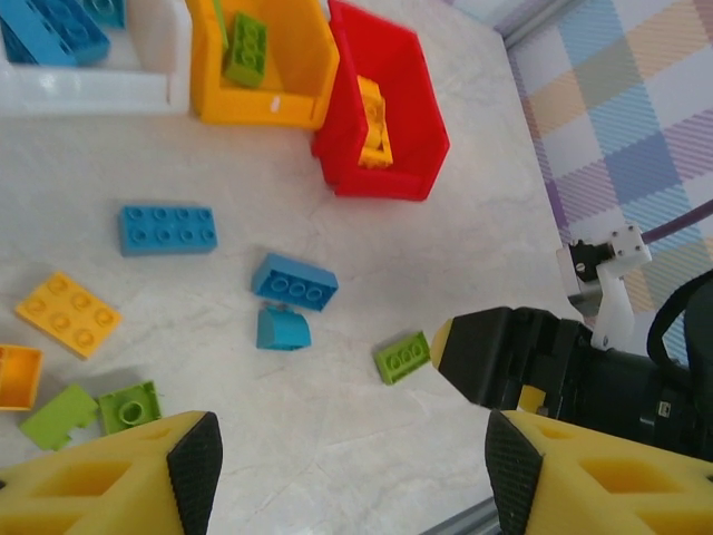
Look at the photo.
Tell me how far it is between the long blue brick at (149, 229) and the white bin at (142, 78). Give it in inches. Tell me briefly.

4.2 inches or so.

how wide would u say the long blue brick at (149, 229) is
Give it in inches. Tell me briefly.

About 1.3 inches.

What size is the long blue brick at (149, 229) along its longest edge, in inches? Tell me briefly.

Somewhere around 2.5 inches.

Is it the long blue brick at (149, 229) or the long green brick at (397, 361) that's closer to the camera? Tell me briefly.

The closer one is the long blue brick.

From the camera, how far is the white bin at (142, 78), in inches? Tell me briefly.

Somewhere near 12.1 inches.

